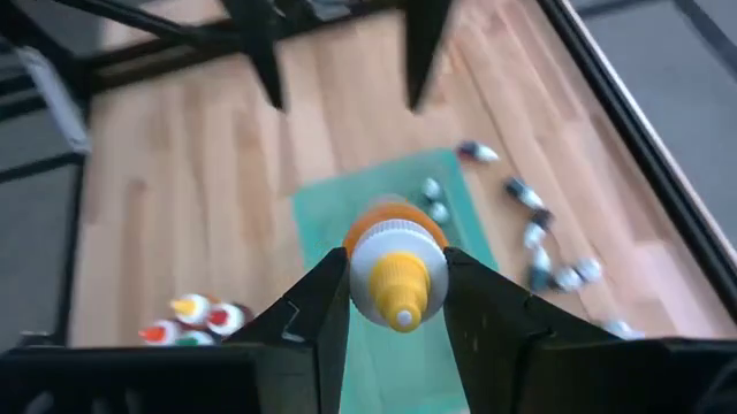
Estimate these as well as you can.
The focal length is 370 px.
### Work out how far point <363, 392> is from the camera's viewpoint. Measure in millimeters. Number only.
391

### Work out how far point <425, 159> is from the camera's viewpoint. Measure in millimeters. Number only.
445

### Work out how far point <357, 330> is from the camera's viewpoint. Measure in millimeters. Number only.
416

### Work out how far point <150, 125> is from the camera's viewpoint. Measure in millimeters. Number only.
576

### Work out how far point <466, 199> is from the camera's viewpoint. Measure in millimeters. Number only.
442

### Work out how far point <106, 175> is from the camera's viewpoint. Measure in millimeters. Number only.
550

